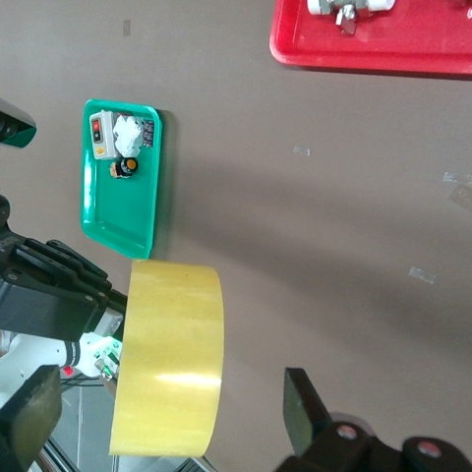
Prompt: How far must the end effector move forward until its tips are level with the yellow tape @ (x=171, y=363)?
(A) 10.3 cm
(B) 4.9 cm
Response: (B) 4.9 cm

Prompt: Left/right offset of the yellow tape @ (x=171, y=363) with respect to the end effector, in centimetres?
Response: left 0.5 cm

